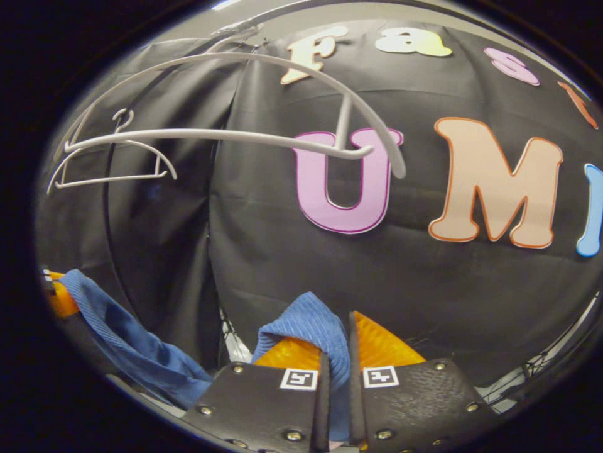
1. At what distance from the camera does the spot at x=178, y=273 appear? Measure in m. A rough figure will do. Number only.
0.62
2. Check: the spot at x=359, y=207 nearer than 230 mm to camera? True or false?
False.
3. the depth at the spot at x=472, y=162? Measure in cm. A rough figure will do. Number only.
27
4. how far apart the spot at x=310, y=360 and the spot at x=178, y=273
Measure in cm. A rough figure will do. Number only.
72
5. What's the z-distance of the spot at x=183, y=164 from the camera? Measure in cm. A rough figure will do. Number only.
57
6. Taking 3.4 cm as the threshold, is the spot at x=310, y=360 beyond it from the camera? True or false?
True.
